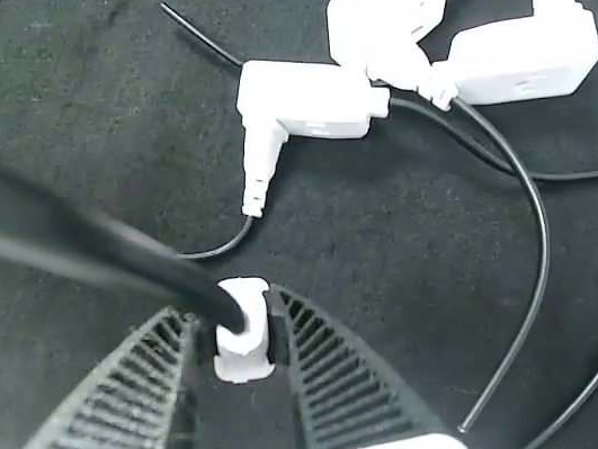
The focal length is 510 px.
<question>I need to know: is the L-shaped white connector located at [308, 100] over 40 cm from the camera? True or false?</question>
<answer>False.</answer>
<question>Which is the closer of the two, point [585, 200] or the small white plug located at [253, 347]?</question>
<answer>small white plug located at [253, 347]</answer>
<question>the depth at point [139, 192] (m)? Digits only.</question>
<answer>0.217</answer>
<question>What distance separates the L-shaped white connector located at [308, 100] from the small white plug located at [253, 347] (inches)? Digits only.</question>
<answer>4.2</answer>
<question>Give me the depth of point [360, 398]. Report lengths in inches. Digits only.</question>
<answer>3.6</answer>
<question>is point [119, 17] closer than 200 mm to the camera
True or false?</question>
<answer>False.</answer>
